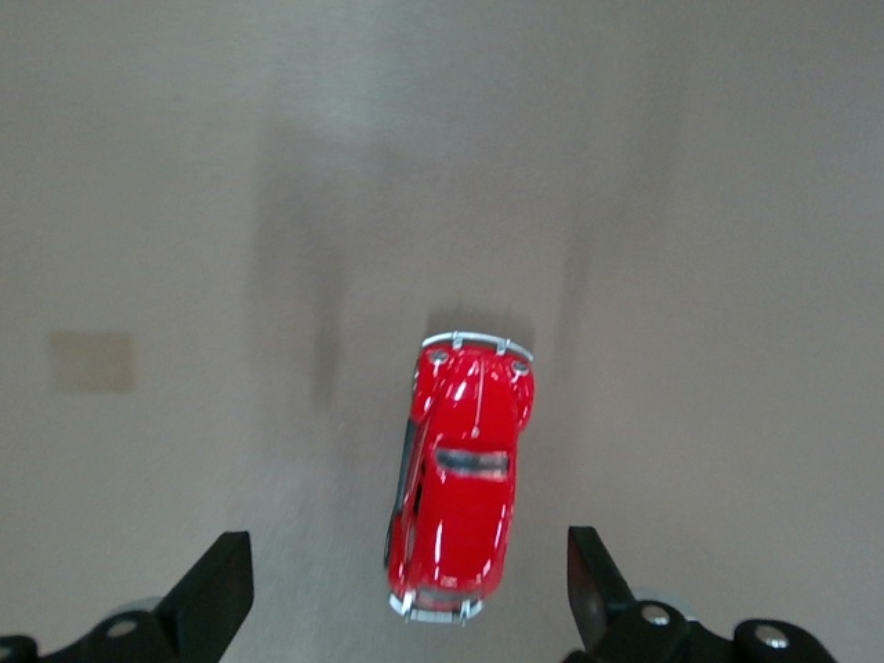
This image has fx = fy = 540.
the toy @ 474,379 left-right relation to gripper: right
Fingers up or down in cam image for the toy @ 474,379: up
the toy @ 474,379 depth along approach from the fingertips: 1.3 in
